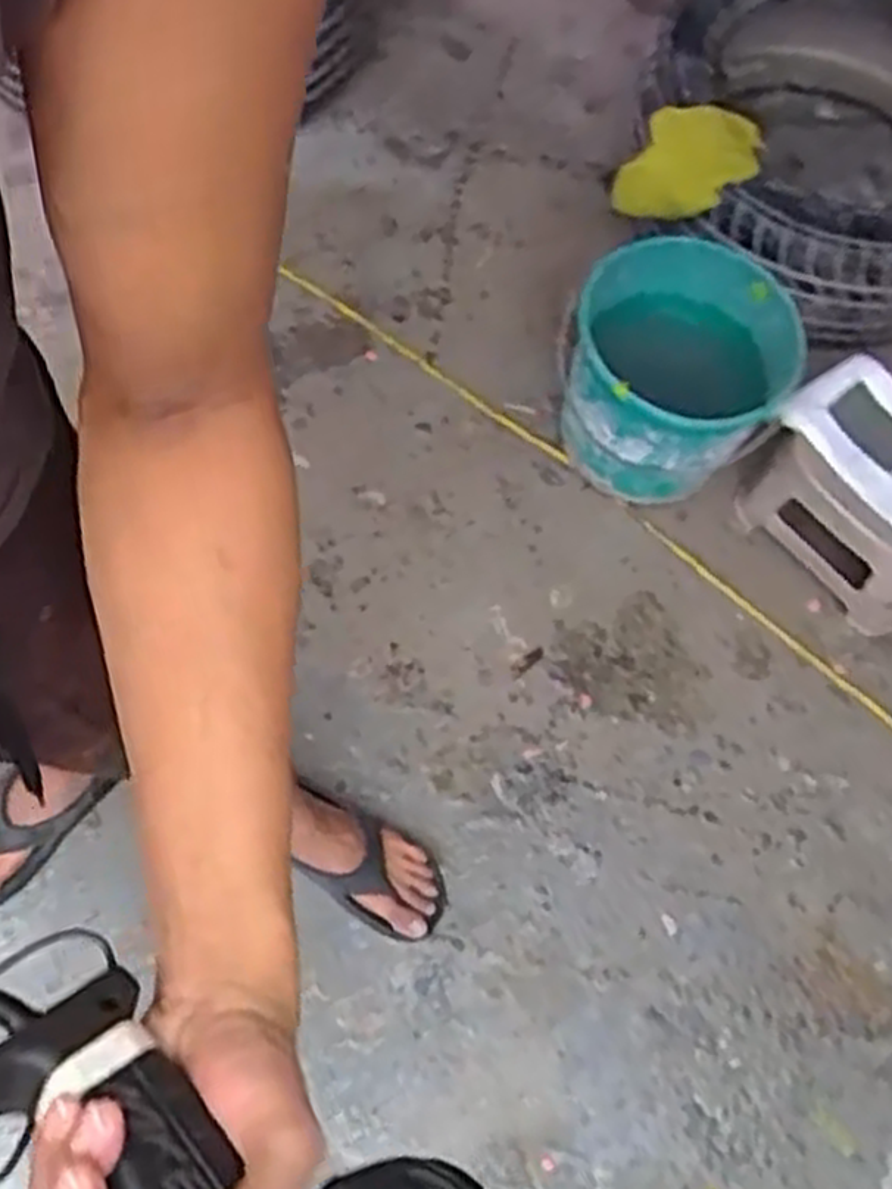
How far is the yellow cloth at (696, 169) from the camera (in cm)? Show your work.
Edge pixels: (616, 172), (758, 172)
Real span: about 20.8 cm
Span in pixels = 758 - 616 = 142 px
Focal length: about 1110 px
Depth = focal length * real span / span in pixels = 1110 * 20.8 / 142 = 162.6 cm
